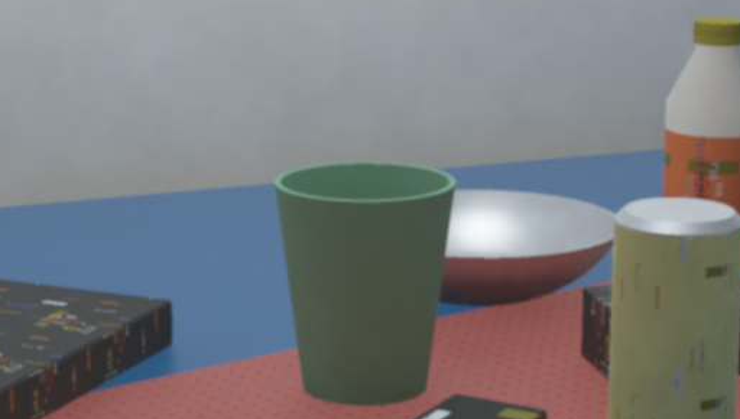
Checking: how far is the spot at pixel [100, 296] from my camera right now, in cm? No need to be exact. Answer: 109 cm
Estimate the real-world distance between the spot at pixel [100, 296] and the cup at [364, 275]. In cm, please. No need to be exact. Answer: 19 cm
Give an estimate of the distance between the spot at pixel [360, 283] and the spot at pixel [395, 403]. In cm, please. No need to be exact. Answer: 7 cm
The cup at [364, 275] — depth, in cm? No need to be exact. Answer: 96 cm
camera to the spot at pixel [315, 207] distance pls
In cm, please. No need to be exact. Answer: 96 cm
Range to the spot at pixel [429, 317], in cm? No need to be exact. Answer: 99 cm
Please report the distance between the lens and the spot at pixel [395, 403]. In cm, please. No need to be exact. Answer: 99 cm
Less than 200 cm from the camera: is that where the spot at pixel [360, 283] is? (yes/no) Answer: Yes
